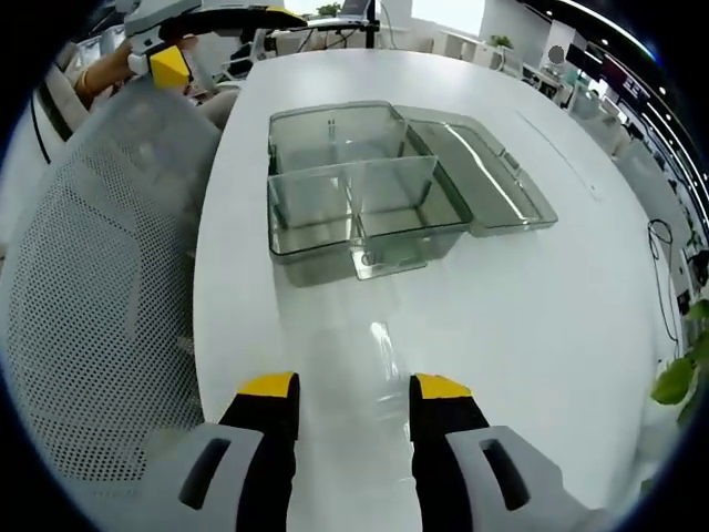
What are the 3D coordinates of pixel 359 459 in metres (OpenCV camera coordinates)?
(0.003, 0.110, 0.105)

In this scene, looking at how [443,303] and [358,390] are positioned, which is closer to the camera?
[358,390]

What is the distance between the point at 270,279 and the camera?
0.153 m

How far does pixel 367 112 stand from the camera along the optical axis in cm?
19.2

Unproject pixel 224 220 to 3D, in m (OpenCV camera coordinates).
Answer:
(-0.113, -0.044, 0.176)

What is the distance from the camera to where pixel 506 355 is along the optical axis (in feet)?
0.433

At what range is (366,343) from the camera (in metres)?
0.137

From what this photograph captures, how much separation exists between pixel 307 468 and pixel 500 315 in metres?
0.165

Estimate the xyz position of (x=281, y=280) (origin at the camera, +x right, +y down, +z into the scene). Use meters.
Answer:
(-0.050, 0.007, 0.153)

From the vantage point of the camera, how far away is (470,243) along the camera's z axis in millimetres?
171

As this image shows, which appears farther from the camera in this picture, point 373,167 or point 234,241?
point 234,241

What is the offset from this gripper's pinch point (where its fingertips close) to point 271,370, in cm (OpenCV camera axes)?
(-5.5, -0.1, 0.2)

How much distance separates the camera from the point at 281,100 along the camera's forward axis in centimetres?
28.5

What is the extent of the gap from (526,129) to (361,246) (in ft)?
1.499

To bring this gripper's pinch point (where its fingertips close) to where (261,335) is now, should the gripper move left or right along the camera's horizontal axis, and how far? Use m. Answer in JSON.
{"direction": "left", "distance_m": 0.063}

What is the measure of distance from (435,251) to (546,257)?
5.21 inches

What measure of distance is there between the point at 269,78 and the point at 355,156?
38.9 cm

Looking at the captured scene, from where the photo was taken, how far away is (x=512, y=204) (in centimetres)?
15.7

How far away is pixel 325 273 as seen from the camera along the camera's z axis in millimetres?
140

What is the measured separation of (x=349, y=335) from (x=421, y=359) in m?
0.047

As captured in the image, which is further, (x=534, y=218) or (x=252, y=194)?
(x=252, y=194)

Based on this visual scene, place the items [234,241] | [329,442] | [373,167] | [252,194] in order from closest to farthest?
[329,442] → [373,167] → [234,241] → [252,194]

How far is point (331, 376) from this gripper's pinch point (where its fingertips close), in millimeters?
18

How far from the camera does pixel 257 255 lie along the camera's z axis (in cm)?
16.2

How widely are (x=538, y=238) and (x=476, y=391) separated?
161mm

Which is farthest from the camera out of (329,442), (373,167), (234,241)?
(234,241)

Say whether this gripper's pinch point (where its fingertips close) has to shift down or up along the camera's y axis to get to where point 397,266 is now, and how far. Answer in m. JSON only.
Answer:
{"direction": "up", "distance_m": 0.064}
